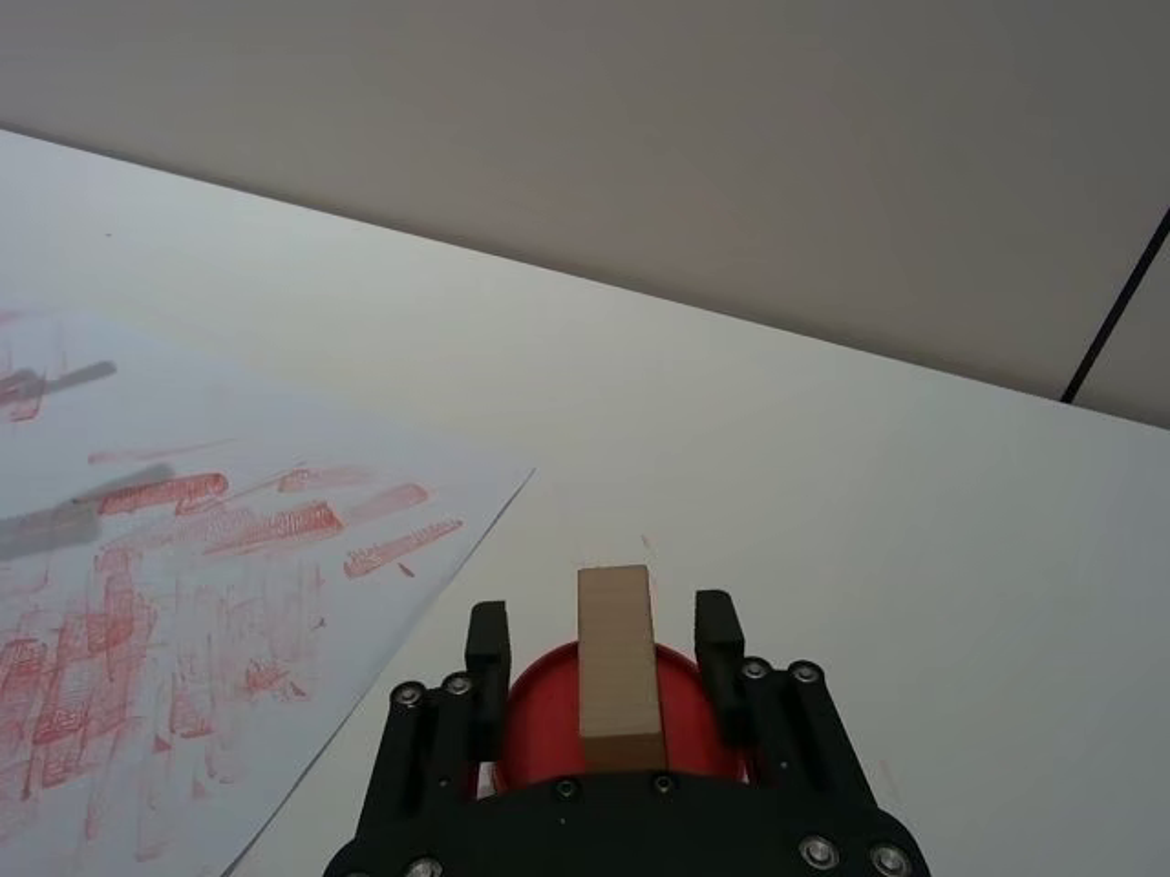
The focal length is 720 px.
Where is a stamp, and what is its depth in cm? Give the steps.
Location: (616, 671)
Endpoints: (577, 672), (656, 665)
Span in pixels = sqrt((656 - 577)^2 + (672 - 665)^2) = 79 px
Actual span ≈ 1.6 cm
Distance from the camera = focal length * actual span / span in pixels = 720 * 1.6 / 79 = 14.6 cm
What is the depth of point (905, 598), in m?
0.243
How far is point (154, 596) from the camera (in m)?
0.229
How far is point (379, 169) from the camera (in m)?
0.423
